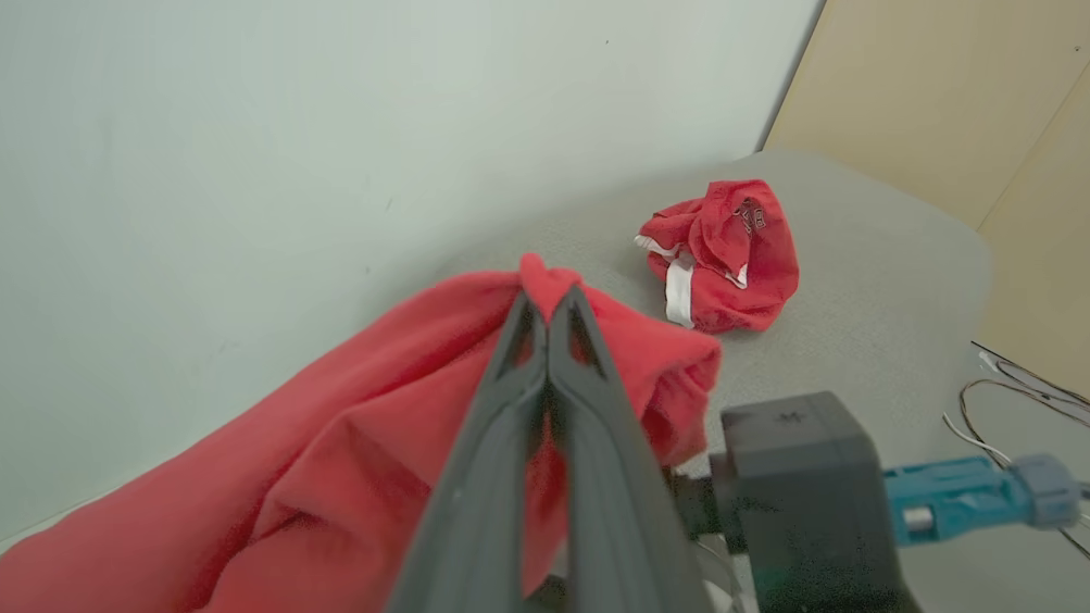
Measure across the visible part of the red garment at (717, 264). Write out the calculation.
Physical size ≈ 13.5 cm
Opposite edges: (666, 286), (790, 234)
Size in pixels = √((790 - 666)² + (286 - 234)²) = 134 px
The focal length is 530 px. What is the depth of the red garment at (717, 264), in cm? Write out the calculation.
Depth = focal length × physical size / size in pixels = 530 × 13.5 / 134 = 53.4 cm
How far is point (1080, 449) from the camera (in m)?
1.01
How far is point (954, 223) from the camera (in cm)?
98.6
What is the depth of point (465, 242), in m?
0.78
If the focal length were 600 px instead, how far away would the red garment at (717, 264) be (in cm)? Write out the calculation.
Depth = focal length × physical size / size in pixels = 600 × 13.5 / 134 = 60.4 cm
